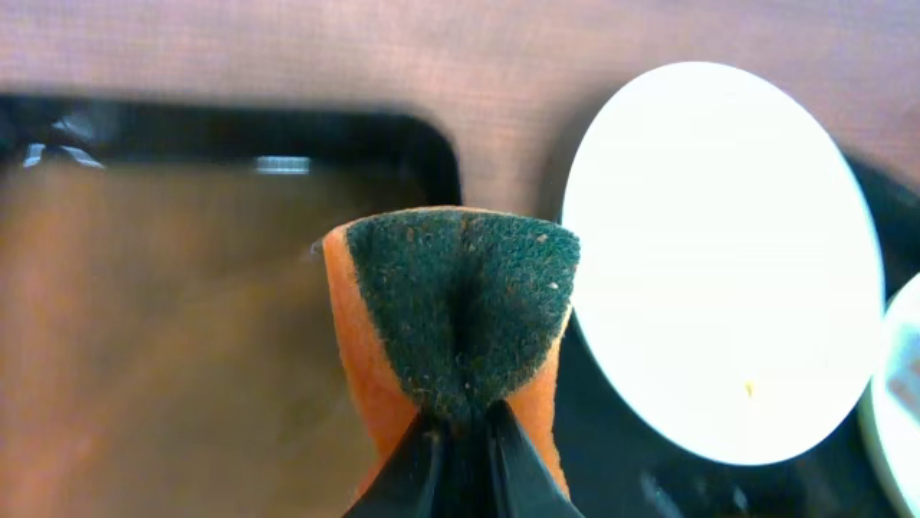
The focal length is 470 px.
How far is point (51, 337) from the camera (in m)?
0.171
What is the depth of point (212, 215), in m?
0.199
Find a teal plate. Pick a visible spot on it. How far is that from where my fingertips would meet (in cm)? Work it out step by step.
Where the fingertips would meet: at (458, 425), depth ~ 9.5 cm
Teal plate: at (719, 261), depth ~ 23.9 cm
Ahead = object depth - fingertip depth = 23.9 - 9.5 = 14.4 cm
Right of the fingertips ~ 13.3 cm
Down from the fingertips ~ -3.3 cm
Straight-line distance = sqrt(ahead**2 + right**2 + down**2) = sqrt(14.4**2 + 13.3**2 + (-3.3)**2) = 19.9 cm
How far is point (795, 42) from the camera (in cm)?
34.2
